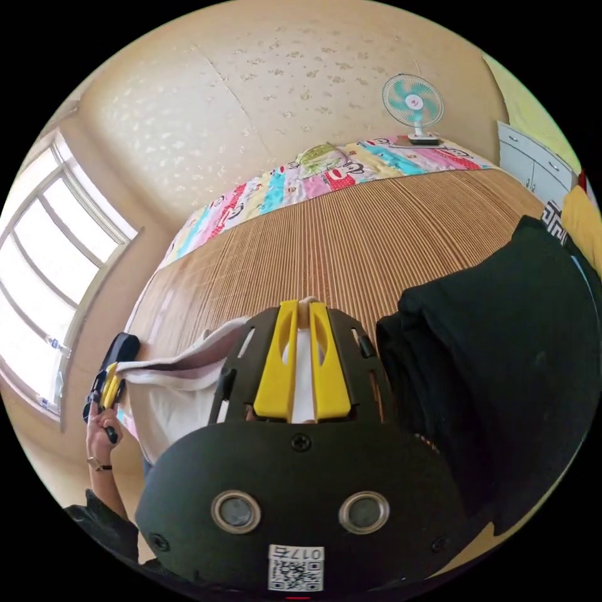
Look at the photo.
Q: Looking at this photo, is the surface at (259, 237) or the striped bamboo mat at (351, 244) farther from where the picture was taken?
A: the surface at (259, 237)
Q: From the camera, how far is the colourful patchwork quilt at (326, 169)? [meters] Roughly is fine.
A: 0.93 m
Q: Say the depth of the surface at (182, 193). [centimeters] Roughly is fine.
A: 144 cm
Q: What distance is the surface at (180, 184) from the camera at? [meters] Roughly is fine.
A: 1.34 m
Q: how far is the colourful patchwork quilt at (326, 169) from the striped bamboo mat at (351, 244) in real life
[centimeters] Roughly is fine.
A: 82 cm
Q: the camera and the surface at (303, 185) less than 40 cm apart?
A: nope
